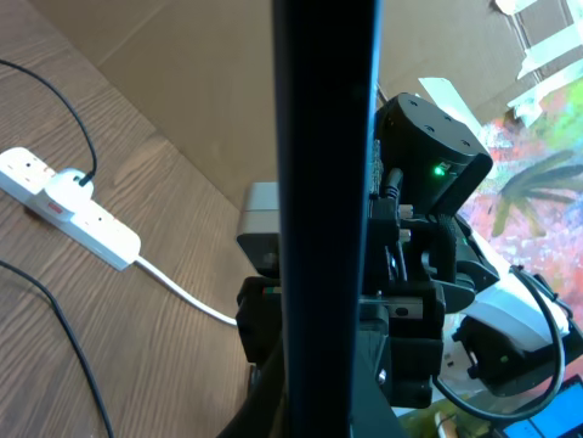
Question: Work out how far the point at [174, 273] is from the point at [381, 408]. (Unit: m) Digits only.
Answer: 0.659

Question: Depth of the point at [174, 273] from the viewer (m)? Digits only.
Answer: 0.683

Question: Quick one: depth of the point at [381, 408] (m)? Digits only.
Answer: 0.062

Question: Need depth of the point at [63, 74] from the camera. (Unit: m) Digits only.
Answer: 0.730

